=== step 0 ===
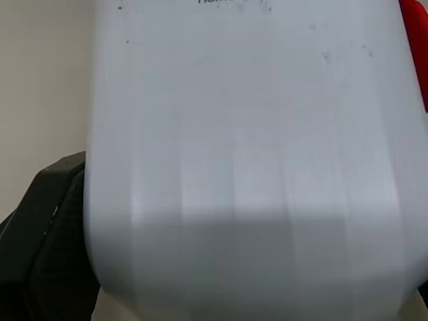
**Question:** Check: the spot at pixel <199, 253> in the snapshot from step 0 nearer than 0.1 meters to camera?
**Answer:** yep

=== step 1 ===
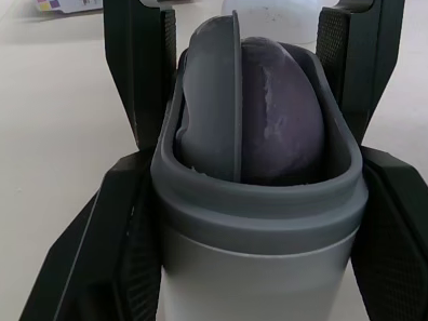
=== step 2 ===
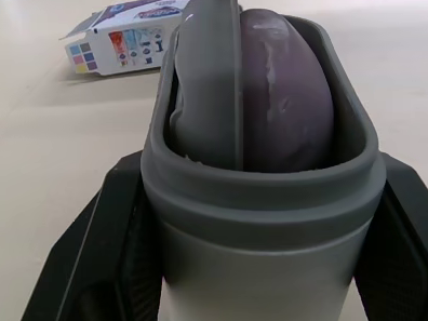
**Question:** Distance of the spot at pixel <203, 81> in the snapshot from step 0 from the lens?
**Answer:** about 0.070 meters

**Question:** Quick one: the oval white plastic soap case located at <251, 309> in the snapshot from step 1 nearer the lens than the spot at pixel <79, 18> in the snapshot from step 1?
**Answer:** yep

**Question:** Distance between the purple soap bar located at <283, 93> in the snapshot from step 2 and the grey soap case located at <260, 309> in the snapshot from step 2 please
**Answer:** about 0.038 meters

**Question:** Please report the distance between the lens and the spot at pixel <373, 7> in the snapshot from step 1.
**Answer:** about 0.095 meters

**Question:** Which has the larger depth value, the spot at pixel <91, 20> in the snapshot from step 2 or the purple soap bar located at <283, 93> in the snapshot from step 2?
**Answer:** the spot at pixel <91, 20> in the snapshot from step 2

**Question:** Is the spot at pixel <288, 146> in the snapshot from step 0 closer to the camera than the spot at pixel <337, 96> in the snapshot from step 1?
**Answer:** yep

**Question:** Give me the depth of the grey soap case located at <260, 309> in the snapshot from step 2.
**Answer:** about 0.076 meters

